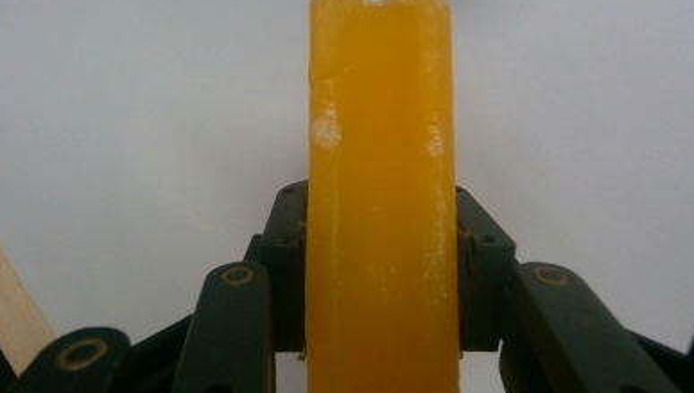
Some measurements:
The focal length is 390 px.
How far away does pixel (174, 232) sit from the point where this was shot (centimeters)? Maybe 18.1 cm.
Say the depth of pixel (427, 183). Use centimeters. Somewhere near 7.7 cm.
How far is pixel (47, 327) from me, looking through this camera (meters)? Its depth is about 0.168 m.
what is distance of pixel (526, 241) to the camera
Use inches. Close to 7.4 in.
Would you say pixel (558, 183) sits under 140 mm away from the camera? No.
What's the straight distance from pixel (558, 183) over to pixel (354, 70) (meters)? About 0.155 m, straight-line.
